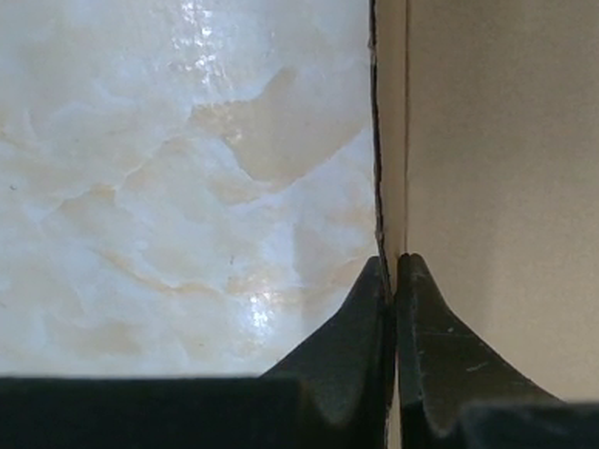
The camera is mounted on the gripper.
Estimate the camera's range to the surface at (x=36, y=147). Around 0.188 m.
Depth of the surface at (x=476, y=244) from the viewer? Around 0.181 m.
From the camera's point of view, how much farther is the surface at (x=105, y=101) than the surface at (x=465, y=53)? Around 0.025 m.
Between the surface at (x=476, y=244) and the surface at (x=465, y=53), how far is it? Around 0.056 m.
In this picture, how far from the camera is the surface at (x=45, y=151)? Around 0.188 m.
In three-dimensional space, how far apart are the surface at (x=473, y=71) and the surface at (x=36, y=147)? Around 0.117 m.
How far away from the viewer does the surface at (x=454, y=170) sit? Around 0.168 m.
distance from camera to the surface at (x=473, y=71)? Around 0.152 m.
